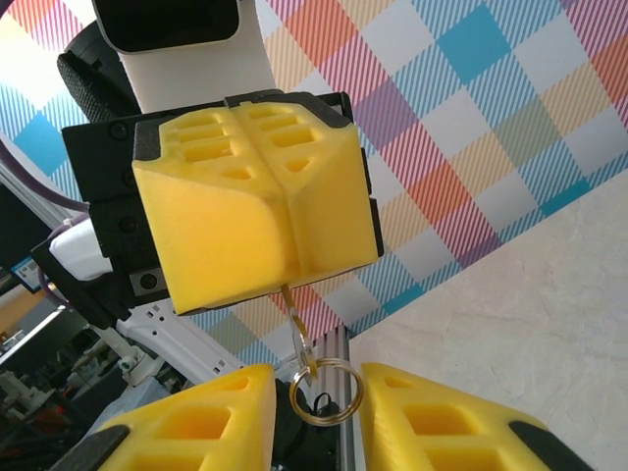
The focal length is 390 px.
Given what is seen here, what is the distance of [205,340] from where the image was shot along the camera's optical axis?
0.516m

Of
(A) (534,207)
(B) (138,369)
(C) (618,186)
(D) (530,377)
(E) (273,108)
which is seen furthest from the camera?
(B) (138,369)

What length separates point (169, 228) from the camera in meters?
0.075

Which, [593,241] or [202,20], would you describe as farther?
[593,241]

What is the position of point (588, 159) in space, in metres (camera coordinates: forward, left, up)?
(0.666, -0.486, 0.135)

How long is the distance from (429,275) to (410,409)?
0.725m

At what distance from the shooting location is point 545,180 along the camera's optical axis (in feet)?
2.240

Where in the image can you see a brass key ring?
(339,409)

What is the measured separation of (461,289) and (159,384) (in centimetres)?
64.1

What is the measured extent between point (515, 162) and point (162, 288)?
690 mm

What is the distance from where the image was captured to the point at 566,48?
608mm

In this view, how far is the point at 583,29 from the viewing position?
0.598 m

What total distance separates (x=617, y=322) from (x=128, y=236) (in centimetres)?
49.4

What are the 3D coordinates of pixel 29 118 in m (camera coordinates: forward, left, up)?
(0.681, 0.498, 0.212)

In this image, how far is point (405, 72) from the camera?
631mm

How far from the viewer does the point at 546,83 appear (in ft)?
2.059

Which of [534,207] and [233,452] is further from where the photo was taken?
[534,207]

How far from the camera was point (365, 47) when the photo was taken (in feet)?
2.038
